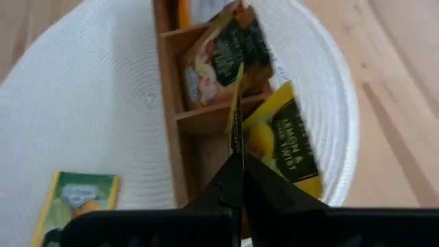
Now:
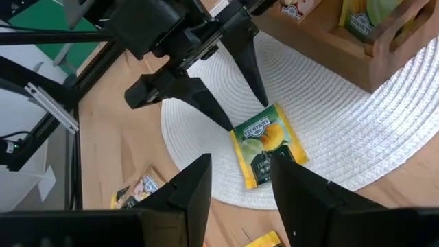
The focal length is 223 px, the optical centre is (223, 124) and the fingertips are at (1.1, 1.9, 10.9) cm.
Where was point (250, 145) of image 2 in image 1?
[58, 211]
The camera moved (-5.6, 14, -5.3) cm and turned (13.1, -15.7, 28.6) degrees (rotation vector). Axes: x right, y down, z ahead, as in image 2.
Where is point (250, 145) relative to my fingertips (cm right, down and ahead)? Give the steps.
Same point in image 1: (58, 211)
Lens distortion: small
Without the rotation = (58, 211) rotated by (-13.1, 15.7, -28.6) degrees = (191, 318)
Parallax in y = 318 − 145 = 173 px
Pixels from centre = 318 − 124 = 194 px
Depth = (focal length × move down − pixels from centre × move ahead) ÷ parallax = (223 × 14 − 194 × (-5.3)) ÷ 173 = (3122 − (-1028.2)) ÷ 173 = 4150.2 ÷ 173 = 24.0 cm
Right of the camera = (x − centre x) × depth ÷ focal length = (250 − 223) × 24.0 ÷ 223 = 2.9 cm
Down from the camera = (y − centre y) × depth ÷ focal length = (145 − 124) × 24.0 ÷ 223 = 2.3 cm
From the fingertips = (right, down, depth) − fingertips = (2.9, 2.3, 24.0) − (1.1, 1.9, 10.9) = (1.8, 0.4, 13.1) cm
Between the fingers? no
